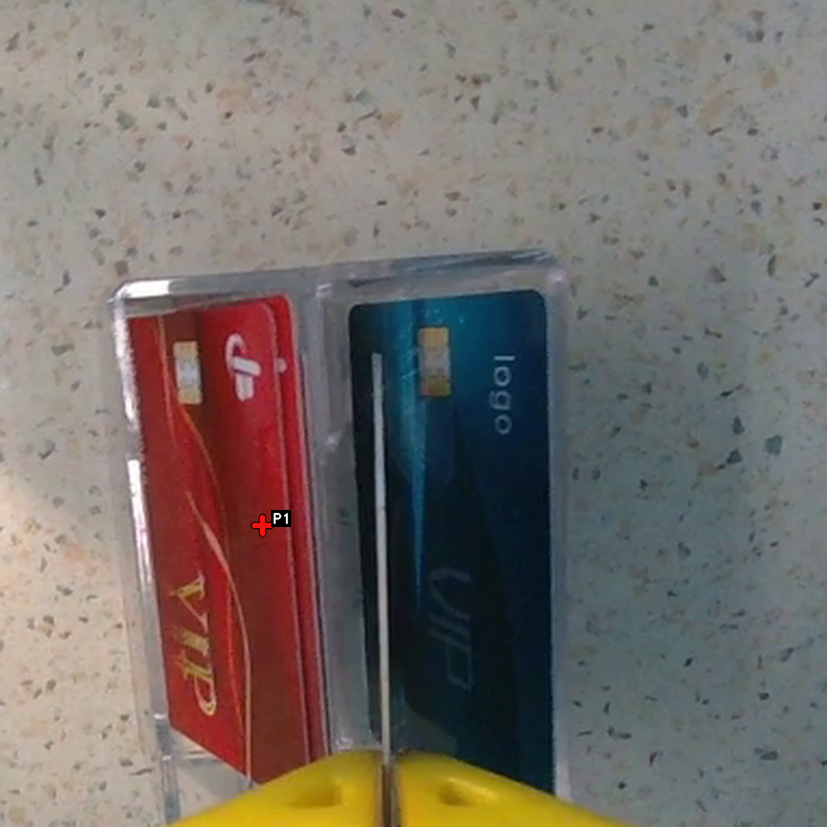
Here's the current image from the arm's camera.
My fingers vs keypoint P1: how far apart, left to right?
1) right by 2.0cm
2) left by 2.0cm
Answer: 2) left by 2.0cm
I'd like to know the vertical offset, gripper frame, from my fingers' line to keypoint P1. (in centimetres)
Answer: up by 0.4cm
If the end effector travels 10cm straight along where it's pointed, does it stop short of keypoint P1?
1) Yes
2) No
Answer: 2) No
